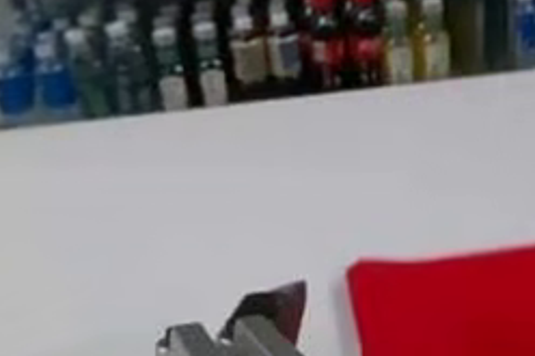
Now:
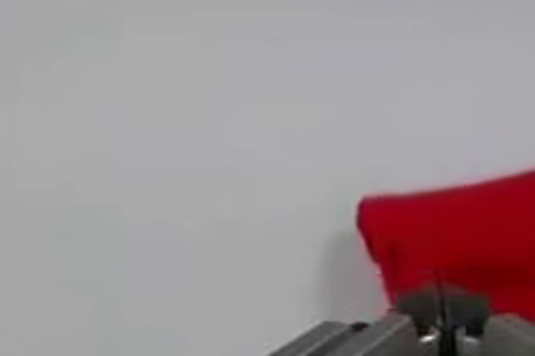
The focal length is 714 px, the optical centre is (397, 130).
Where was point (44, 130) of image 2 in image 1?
out of view
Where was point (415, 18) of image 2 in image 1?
[496, 226]
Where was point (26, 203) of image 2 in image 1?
out of view
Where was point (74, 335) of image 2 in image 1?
out of view
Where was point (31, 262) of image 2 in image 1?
out of view
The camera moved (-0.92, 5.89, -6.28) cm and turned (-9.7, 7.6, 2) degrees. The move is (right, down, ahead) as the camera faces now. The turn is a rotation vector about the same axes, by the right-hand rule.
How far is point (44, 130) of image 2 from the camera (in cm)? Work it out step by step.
In image 1: out of view, so can't triangulate
Estimated depth ≈ 39.6 cm
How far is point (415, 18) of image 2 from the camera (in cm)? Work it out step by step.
In image 1: (496, 226)
Lens distortion: small
With the camera's turn undone = (496, 226) rotated by (9.7, -7.6, -2) degrees = (401, 102)
Shift in y = 102 - 18 = 84 px
Pixels from centre = 102 - 130 = -28 px
Depth = (focal length · move down - pixels from centre · move ahead) / shift = (714 · 5.89 - (-28) · (-6.28)) / 84 = (4205.46 - 175.84) / 84 = 4029.62 / 84 = 48.0 cm
